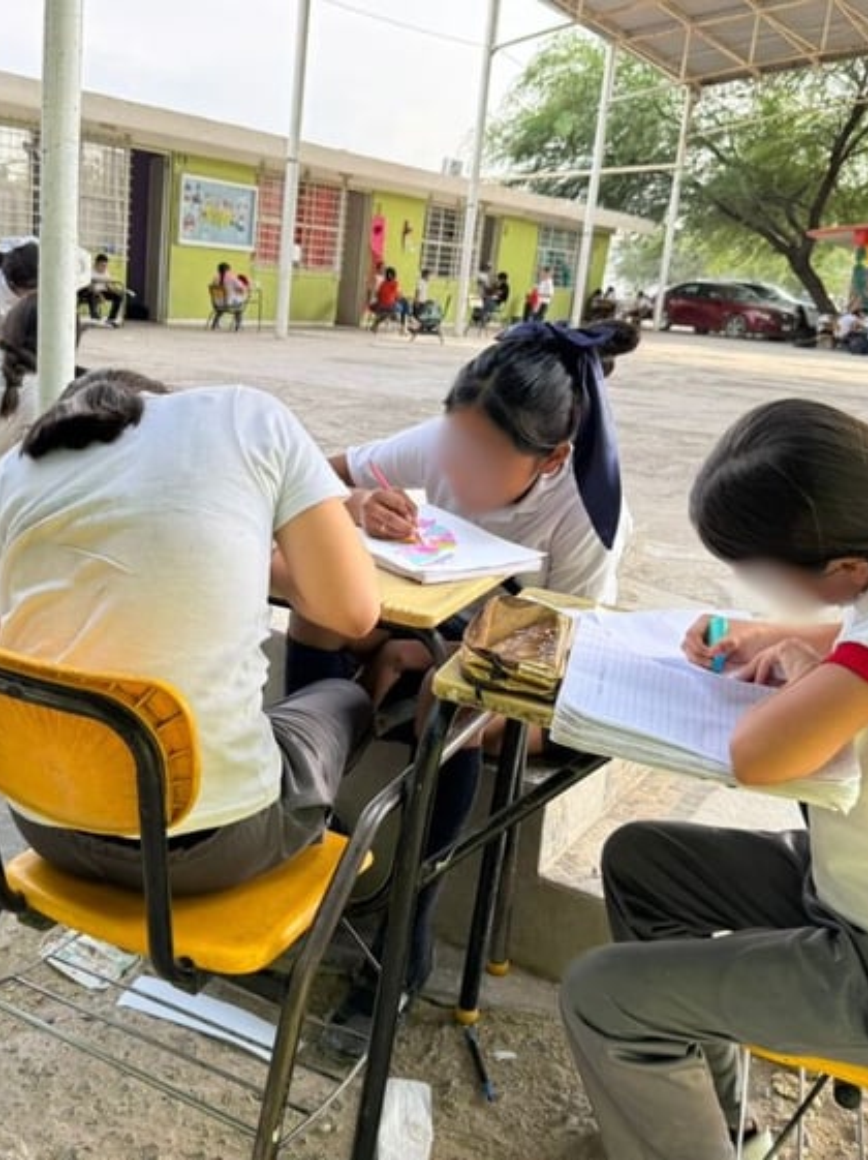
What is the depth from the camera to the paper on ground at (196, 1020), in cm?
199.6
